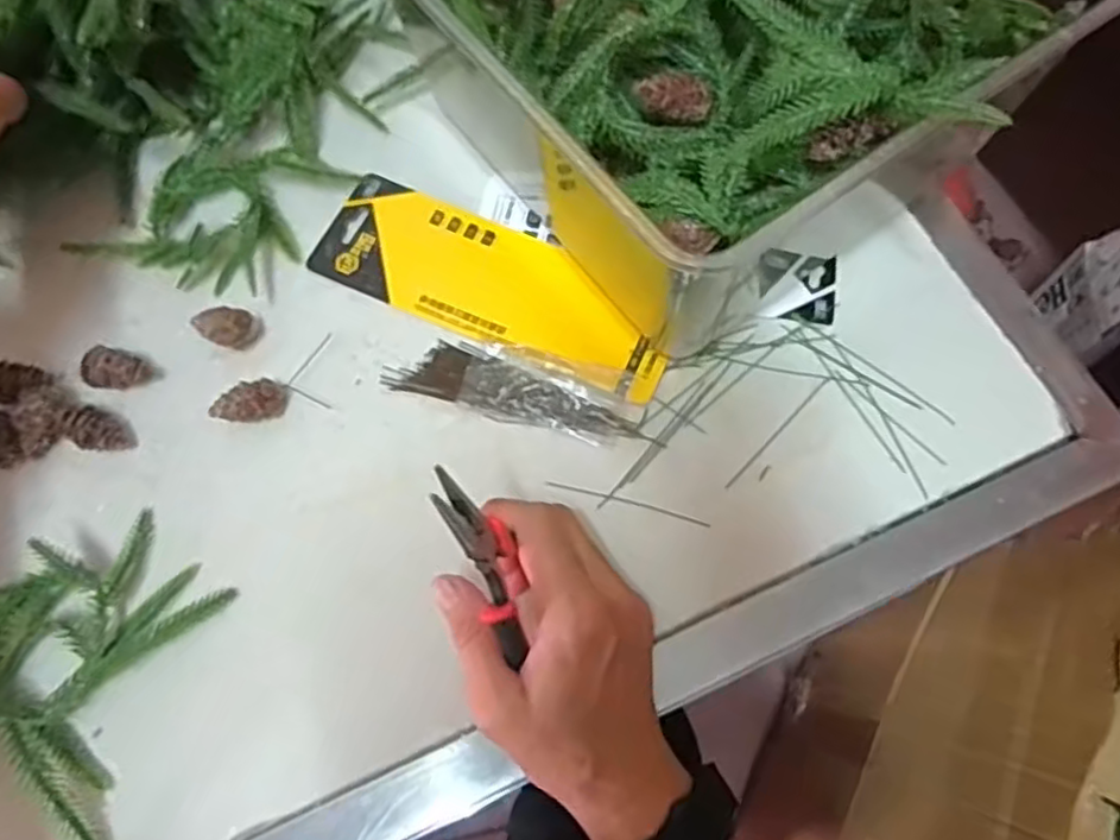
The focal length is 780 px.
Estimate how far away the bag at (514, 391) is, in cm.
43.0
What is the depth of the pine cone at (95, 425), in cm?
41.0
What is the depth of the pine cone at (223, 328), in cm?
43.8
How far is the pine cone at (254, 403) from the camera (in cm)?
42.1
